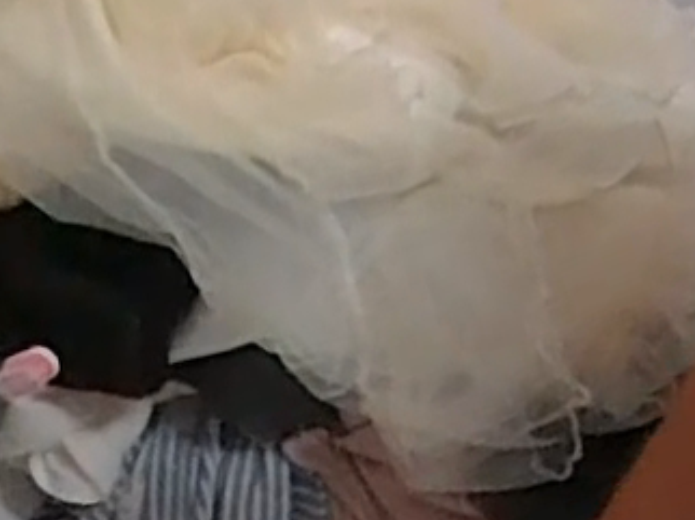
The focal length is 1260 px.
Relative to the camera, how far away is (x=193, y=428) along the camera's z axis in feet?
2.092

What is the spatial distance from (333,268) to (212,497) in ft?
0.530

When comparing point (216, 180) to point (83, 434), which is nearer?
point (216, 180)

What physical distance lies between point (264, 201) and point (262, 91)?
0.152ft

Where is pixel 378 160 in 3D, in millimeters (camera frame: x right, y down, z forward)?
(13, -43, 547)

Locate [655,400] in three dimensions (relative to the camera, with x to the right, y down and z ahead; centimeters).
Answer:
(14.4, 6.6, 59.9)

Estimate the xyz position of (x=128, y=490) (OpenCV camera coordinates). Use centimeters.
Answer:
(-11.4, 12.0, 64.7)

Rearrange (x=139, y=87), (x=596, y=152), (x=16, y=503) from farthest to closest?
(x=16, y=503)
(x=596, y=152)
(x=139, y=87)

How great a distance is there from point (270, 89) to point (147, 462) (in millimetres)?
221

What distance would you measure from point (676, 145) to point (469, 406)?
0.527 ft

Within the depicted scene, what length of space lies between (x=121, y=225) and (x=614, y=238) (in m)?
0.214

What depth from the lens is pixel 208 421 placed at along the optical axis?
0.635 meters

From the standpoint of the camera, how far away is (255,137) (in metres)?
0.532

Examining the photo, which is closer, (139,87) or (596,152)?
(139,87)

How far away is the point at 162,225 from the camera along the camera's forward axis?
53.4cm

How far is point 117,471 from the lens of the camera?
0.645 m

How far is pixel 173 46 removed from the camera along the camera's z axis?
523 mm

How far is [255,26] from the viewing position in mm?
534

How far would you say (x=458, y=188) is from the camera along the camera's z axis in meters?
0.572

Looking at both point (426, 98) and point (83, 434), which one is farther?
point (83, 434)

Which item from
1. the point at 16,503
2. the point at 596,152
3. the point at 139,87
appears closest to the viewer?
the point at 139,87

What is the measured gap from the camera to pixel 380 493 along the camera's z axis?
626mm

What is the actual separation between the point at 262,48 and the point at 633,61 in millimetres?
218
